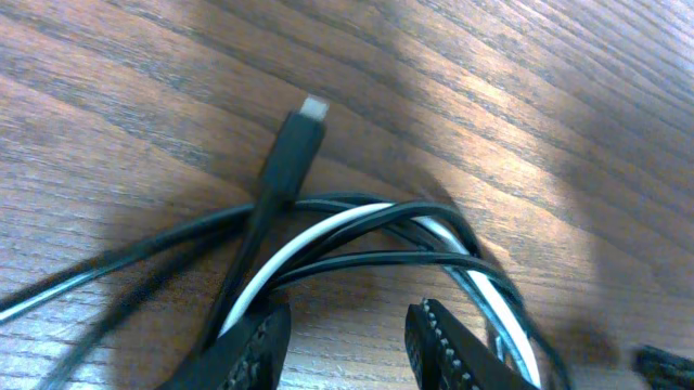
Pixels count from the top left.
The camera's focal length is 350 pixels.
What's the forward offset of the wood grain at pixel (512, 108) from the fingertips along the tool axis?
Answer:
0.060 m.
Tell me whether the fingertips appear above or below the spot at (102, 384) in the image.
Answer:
Above.
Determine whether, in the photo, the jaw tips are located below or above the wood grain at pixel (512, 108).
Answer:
Below.
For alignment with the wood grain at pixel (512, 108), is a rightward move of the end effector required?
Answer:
Yes.
